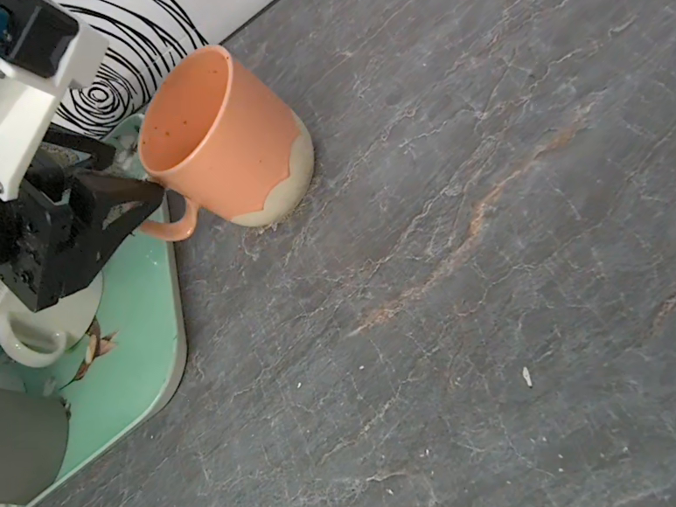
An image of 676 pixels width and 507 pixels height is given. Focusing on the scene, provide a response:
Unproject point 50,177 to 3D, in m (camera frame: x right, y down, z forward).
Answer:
(-0.151, -0.037, 0.314)

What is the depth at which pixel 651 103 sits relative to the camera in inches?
11.39

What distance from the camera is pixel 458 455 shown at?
0.288 meters

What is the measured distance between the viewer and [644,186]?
0.911 ft

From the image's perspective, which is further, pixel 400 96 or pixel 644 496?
pixel 400 96

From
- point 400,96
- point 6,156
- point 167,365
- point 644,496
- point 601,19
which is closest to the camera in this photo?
point 644,496

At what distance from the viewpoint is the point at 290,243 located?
1.359 feet

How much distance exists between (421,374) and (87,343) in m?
0.330

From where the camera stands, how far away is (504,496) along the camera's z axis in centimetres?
26.8

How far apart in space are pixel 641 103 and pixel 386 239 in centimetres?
15.6

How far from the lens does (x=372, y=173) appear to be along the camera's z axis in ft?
1.282

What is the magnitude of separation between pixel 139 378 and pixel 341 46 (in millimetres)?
286

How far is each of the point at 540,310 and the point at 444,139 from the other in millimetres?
124

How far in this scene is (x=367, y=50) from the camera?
17.21 inches

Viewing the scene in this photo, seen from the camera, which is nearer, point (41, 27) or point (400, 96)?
point (41, 27)

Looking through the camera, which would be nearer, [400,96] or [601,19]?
[601,19]

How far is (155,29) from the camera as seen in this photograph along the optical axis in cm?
61.0

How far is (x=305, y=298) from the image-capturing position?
386 millimetres

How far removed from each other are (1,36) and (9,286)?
0.126m

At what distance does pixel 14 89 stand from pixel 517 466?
28.8 centimetres

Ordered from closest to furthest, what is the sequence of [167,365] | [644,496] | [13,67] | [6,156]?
[644,496] → [13,67] → [6,156] → [167,365]

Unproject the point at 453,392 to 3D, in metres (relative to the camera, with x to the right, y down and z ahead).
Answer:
(0.060, 0.066, 0.301)

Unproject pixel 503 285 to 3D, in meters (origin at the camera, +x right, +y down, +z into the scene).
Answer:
(0.087, 0.016, 0.304)
